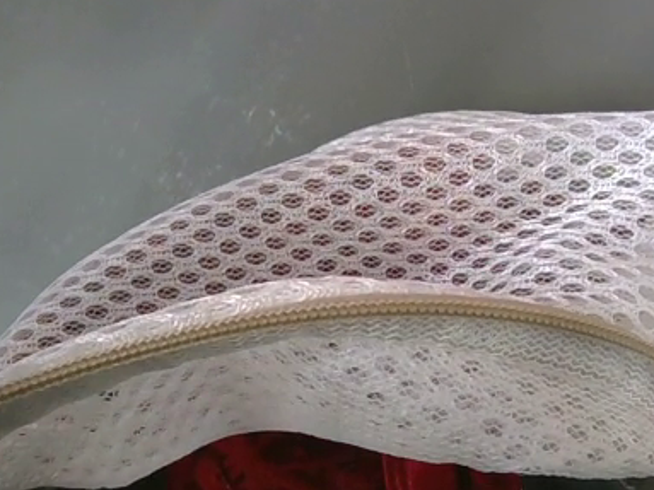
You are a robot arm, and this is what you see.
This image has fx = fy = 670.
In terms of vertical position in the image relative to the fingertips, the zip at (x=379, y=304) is further up.
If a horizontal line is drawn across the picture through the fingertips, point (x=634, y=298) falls above it.
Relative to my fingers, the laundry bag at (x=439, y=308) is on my right.
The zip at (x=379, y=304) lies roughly 65 mm from the fingertips.
